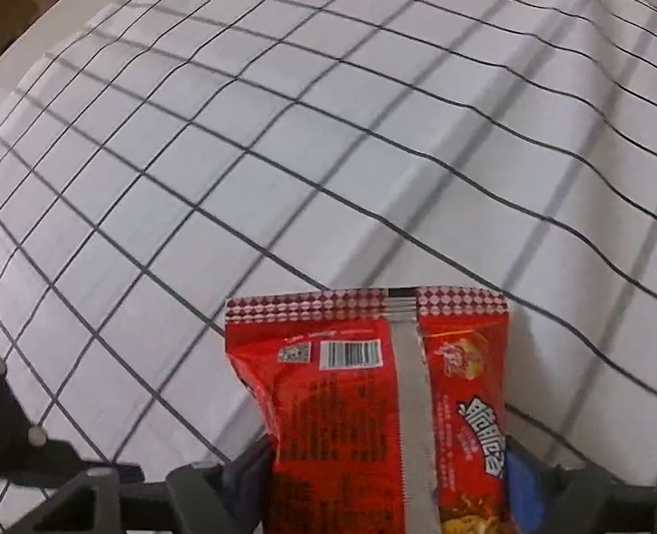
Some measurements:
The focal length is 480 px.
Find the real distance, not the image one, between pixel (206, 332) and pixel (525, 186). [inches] around 6.1 in
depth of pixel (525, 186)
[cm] around 20.3 cm
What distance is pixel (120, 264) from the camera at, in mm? around 224 mm
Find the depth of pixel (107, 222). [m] around 0.238 m
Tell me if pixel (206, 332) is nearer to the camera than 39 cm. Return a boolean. true
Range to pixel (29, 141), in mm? around 290 mm
